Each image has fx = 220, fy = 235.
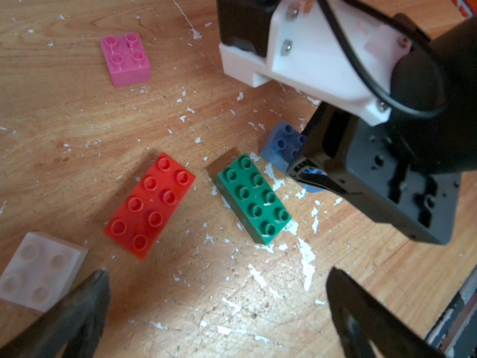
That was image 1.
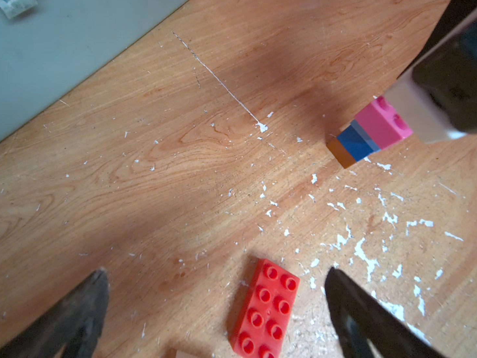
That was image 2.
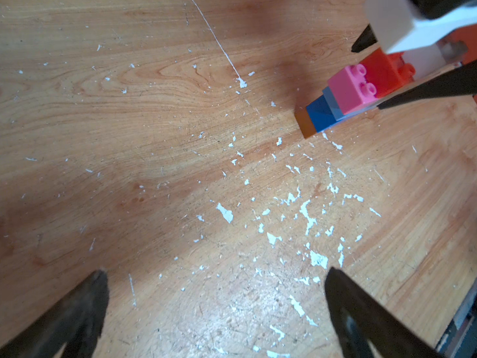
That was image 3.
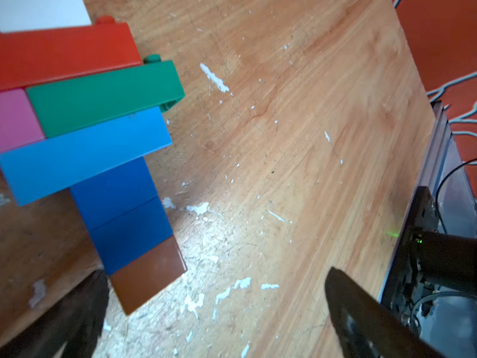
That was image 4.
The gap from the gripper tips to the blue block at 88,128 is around 0.081 m.
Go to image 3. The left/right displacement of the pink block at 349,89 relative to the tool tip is 0.112 m to the right.
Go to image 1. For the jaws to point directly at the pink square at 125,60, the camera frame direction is up.
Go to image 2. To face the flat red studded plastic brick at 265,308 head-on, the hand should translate 0.040 m to the right and 0.087 m down.
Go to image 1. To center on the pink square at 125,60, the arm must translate left.
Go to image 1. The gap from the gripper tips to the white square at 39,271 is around 0.105 m.
